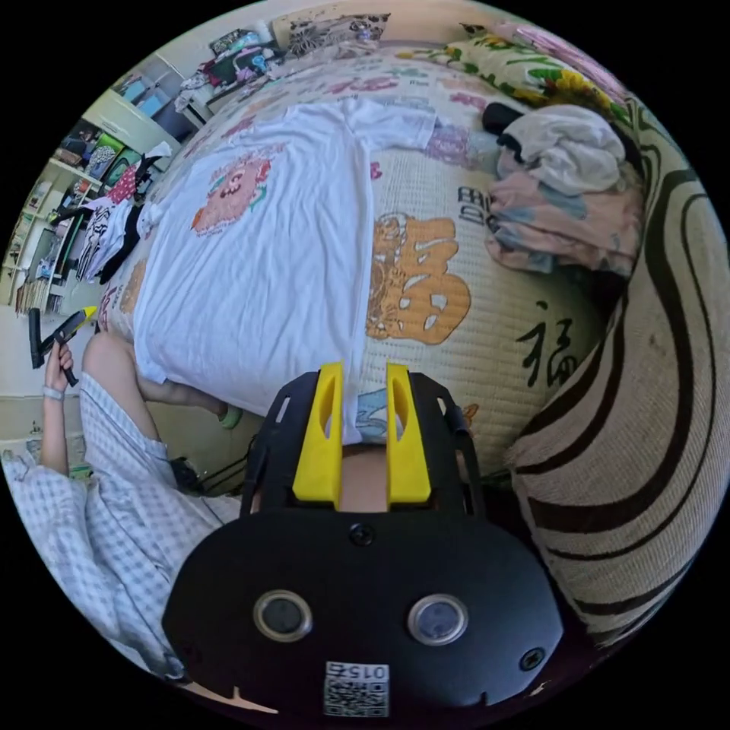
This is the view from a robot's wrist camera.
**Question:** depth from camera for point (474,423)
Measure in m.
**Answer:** Looking through the camera, point (474,423) is about 0.201 metres away.

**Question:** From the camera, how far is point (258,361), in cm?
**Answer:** Point (258,361) lies at roughly 24.0 centimetres from the camera.

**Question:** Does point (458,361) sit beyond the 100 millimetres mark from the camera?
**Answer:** Yes.

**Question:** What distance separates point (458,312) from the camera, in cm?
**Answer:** Point (458,312) has a depth from the camera of 20.4 centimetres.

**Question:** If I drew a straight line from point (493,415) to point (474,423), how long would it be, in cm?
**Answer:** distance from point (493,415) to point (474,423) is roughly 2.2 centimetres

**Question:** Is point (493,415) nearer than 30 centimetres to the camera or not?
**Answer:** Yes.

